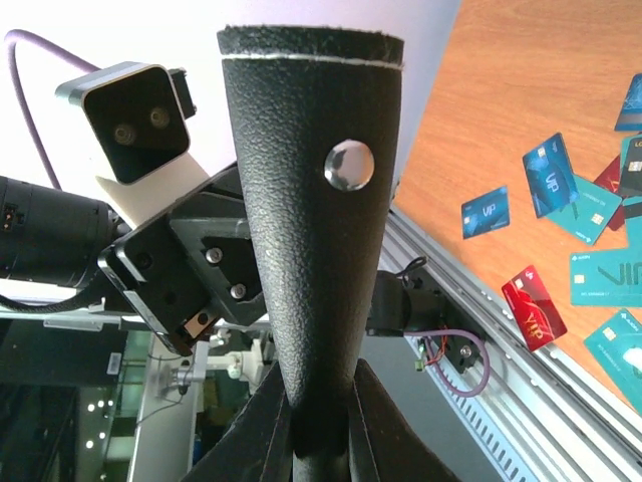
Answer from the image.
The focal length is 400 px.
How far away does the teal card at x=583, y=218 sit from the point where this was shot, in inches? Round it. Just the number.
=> 16
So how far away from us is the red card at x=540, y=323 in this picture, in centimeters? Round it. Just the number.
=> 43
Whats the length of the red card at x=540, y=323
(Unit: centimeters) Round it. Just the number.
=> 8
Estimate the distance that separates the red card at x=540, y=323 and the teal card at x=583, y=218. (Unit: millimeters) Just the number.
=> 122
